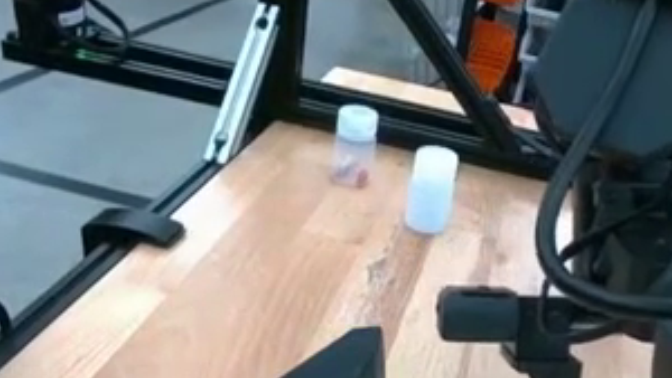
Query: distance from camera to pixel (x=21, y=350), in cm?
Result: 40.3 centimetres, roughly.
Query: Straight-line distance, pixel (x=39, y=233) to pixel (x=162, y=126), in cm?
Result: I get 74.3 centimetres.
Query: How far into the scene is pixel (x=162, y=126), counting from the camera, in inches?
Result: Pixel (x=162, y=126) sits about 102.1 inches away.
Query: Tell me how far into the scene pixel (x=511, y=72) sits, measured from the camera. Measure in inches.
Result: I'd say 101.0 inches.
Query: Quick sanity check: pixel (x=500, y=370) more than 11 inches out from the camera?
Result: Yes.
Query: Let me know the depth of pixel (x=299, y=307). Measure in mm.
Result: That's 454 millimetres.
